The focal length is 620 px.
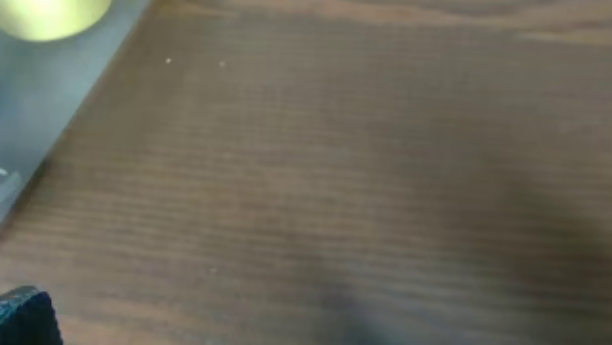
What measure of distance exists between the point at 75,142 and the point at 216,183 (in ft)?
0.226

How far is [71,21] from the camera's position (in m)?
0.262

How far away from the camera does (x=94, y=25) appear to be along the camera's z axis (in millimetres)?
283

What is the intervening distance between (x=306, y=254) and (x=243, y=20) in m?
0.137

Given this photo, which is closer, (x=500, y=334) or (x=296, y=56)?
(x=500, y=334)

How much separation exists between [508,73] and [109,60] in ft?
0.631

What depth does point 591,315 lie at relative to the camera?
0.717 ft

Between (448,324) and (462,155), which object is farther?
(462,155)

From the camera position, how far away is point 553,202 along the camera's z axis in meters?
0.245

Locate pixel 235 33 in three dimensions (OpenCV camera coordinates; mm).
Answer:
(-35, -70, 310)

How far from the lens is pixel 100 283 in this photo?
0.239m

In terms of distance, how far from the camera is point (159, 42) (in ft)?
1.017

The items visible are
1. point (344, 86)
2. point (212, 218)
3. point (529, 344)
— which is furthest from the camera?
point (344, 86)

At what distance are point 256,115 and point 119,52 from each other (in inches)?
3.27

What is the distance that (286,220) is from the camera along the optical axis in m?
0.249

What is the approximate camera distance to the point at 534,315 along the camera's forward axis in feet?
0.724

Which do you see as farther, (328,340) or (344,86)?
(344,86)

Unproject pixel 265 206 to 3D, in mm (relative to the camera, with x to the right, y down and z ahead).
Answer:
(-16, 13, 253)

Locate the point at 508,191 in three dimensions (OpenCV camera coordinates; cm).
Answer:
(8.3, 0.8, 24.9)

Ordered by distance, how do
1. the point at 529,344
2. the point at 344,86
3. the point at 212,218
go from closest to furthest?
the point at 529,344 → the point at 212,218 → the point at 344,86

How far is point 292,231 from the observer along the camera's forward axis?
0.807 feet

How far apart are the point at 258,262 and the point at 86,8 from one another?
0.440 feet

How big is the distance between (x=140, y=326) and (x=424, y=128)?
0.139m
